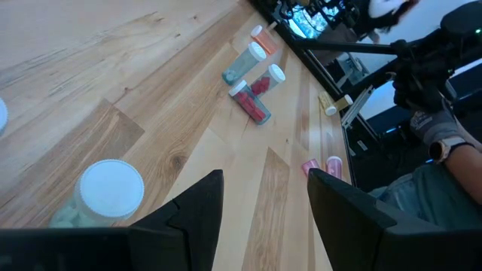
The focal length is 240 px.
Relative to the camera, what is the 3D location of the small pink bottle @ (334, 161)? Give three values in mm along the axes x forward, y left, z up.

(434, -161, -42)

